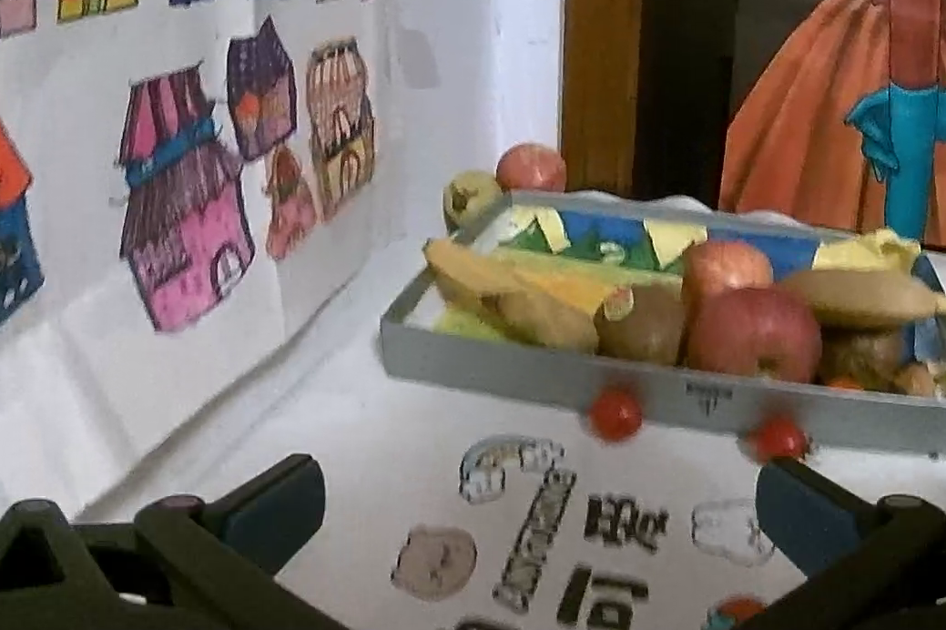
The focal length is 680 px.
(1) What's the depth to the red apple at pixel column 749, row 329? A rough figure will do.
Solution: 33cm
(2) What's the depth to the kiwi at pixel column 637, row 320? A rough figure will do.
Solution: 36cm
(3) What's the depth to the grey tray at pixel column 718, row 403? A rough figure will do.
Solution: 33cm
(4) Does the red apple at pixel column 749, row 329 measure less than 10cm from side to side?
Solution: yes
